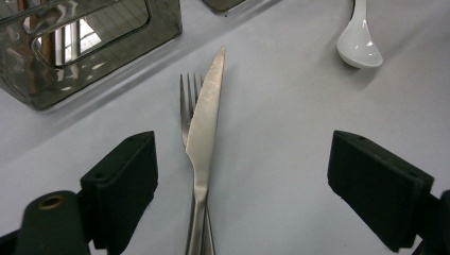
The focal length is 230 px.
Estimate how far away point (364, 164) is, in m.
0.077
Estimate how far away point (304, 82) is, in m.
0.219
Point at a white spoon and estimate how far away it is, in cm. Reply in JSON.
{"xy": [360, 54], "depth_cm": 21.6}
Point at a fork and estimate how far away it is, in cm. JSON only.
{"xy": [186, 113], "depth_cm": 19.6}
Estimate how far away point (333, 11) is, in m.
0.259
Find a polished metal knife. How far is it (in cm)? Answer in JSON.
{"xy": [204, 124], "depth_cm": 17.4}
